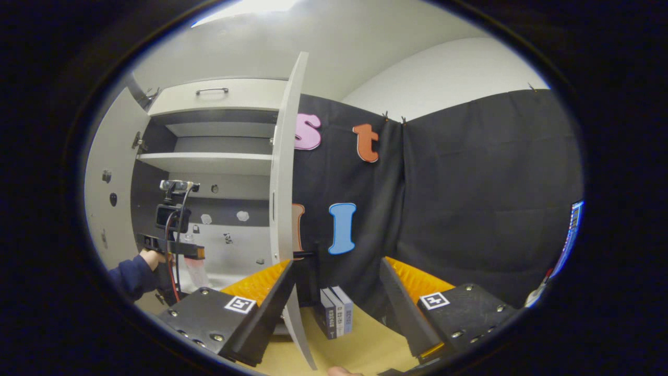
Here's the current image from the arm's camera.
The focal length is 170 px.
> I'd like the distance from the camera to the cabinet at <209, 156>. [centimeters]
Looks like 31.4 centimeters.
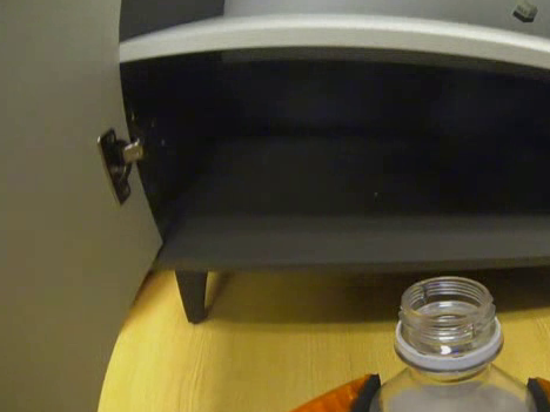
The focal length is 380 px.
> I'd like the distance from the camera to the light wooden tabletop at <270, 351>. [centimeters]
Looks like 35.2 centimeters.
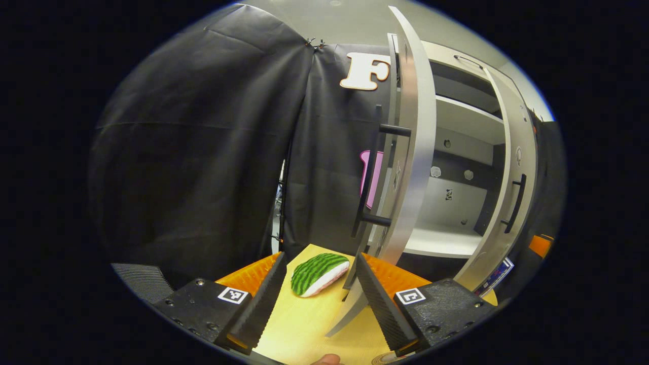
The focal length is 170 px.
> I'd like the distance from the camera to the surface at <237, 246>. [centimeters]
Looks like 54.5 centimeters.
